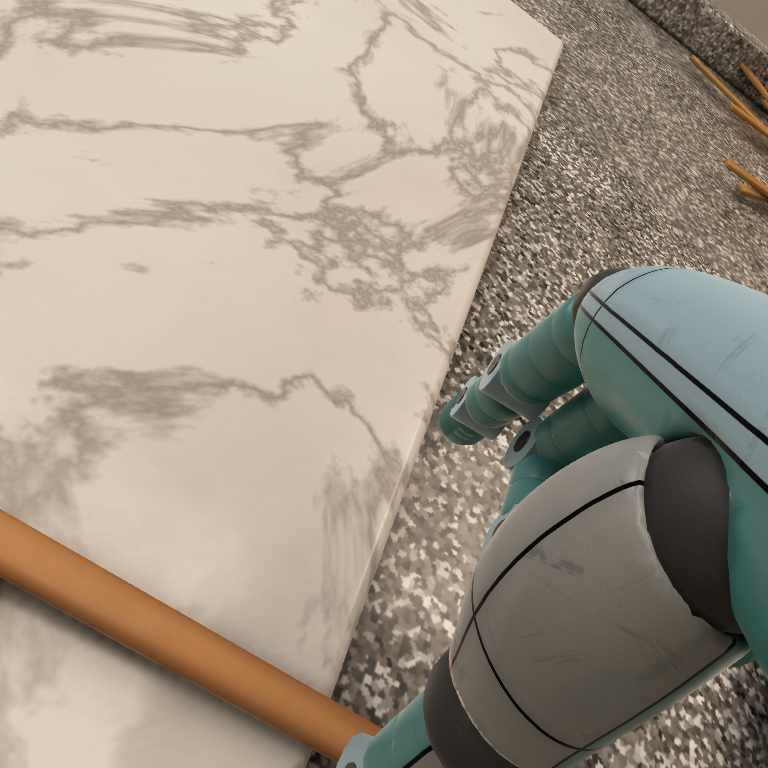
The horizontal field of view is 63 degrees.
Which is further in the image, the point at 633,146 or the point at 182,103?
the point at 633,146

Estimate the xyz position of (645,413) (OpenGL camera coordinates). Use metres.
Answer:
(0.041, -0.005, -0.098)

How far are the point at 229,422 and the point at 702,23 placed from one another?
137.7 centimetres

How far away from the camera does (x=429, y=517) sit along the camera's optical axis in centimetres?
37.6

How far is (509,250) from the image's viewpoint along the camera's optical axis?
0.572 metres

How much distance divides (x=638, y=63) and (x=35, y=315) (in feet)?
3.631

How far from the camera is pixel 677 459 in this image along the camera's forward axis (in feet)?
0.276

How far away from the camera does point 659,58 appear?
3.778ft

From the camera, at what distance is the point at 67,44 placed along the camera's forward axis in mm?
411

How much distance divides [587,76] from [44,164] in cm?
81.4

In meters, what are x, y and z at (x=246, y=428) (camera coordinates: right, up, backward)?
(-0.072, -0.023, -0.328)

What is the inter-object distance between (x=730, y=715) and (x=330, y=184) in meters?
0.458

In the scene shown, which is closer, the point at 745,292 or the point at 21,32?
the point at 745,292

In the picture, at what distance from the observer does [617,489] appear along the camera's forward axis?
0.085m

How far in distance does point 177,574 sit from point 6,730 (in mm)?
79

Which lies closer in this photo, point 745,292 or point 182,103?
point 745,292

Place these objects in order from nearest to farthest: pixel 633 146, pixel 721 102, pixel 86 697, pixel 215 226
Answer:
1. pixel 86 697
2. pixel 215 226
3. pixel 633 146
4. pixel 721 102

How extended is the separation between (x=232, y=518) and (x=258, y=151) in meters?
0.276

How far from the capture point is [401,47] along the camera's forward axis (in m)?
0.638

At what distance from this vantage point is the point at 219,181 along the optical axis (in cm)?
41.3

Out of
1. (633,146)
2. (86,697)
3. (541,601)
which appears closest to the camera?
(541,601)

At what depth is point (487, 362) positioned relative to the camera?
18.74 inches

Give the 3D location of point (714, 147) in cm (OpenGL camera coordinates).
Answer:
(54.6, 39.1, -103.0)
